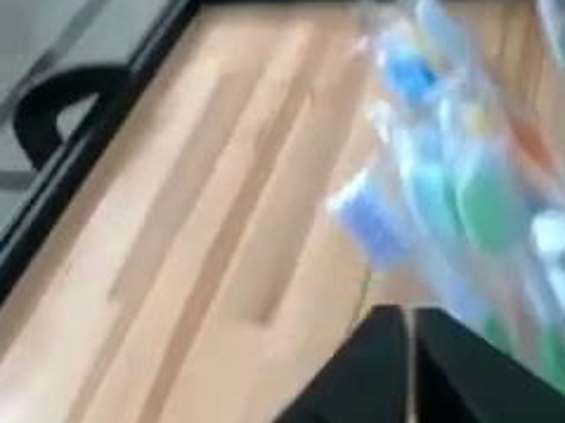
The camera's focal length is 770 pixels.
depth of the surface at [218, 336]
[centimeters] -> 43.9 cm.
Does the camera see the surface at [83, 17] at a greater distance than the surface at [277, 187]? Return a boolean. -> True
Measured from the camera, is the surface at [334, 128] farther than the surface at [13, 176]? Return a boolean. -> False
Based on this photo, what's the distance between the surface at [334, 128] and the surface at [218, 336] (centimeters)? -> 18.2 cm.
quick q: the surface at [206, 62] under 50 cm from the cam? Return a boolean. -> False
How far from the camera would you say the surface at [450, 88] is (centimeters)? -> 26.2 cm.
